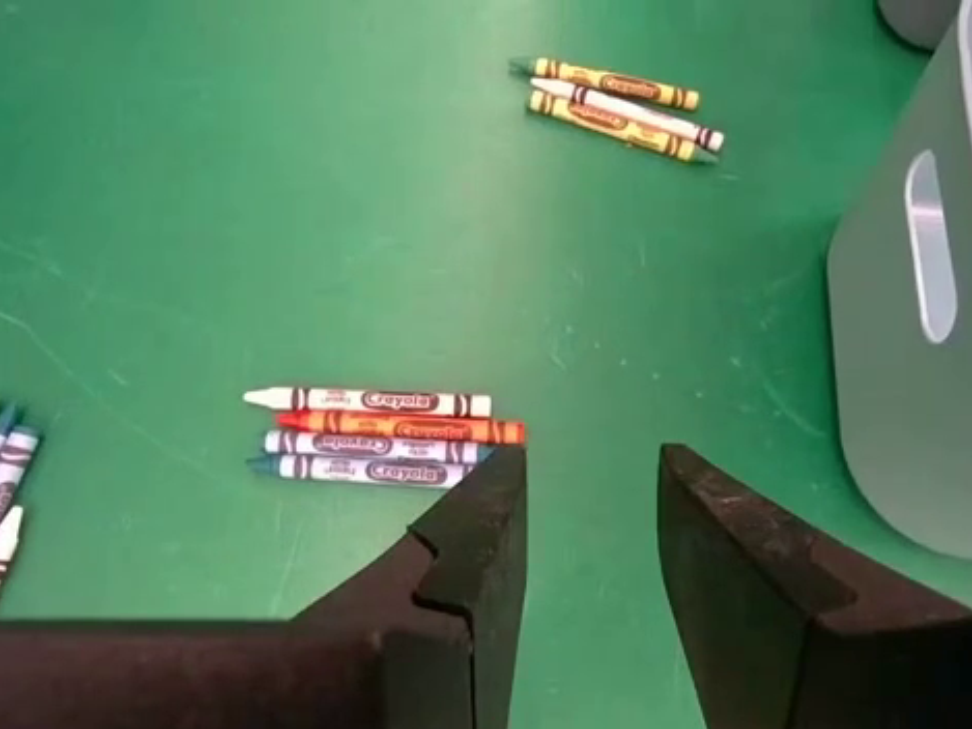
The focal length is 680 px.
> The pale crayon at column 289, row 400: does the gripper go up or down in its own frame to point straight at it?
In the tool frame, the vertical direction toward the pale crayon at column 289, row 400 is down.
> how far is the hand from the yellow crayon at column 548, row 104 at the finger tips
Looks like 25 centimetres.
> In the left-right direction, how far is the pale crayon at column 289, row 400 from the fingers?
About 11 centimetres to the left, I think.
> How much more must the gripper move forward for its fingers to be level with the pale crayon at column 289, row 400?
That'd be 14 centimetres.
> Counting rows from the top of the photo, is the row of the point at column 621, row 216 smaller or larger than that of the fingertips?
The row number is smaller for the point at column 621, row 216.
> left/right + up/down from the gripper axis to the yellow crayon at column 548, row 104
It's 1 centimetre to the left and 6 centimetres up in the gripper's frame.
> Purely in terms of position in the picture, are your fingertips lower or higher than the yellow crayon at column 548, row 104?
The fingertips are lower in the picture.
